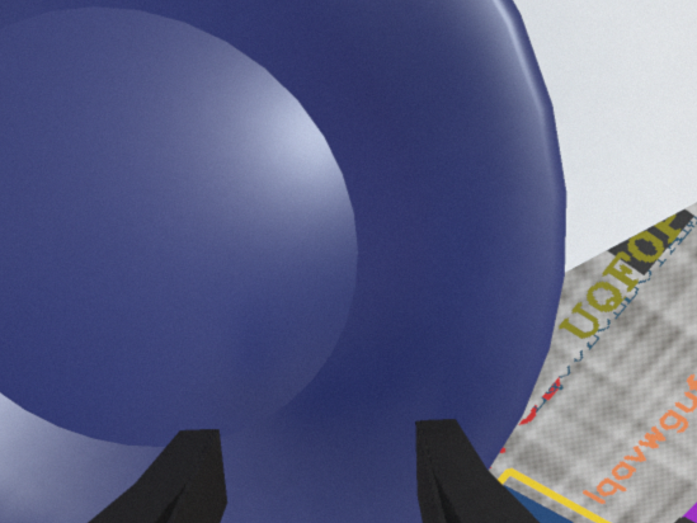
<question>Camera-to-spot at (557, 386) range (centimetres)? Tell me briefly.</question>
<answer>13.2 cm or so.</answer>
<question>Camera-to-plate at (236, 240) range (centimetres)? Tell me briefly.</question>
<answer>11.5 cm or so.</answer>
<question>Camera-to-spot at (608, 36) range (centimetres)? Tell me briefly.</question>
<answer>10.6 cm or so.</answer>
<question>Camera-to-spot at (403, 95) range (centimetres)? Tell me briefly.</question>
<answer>9.7 cm or so.</answer>
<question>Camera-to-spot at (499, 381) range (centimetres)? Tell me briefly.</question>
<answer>10.6 cm or so.</answer>
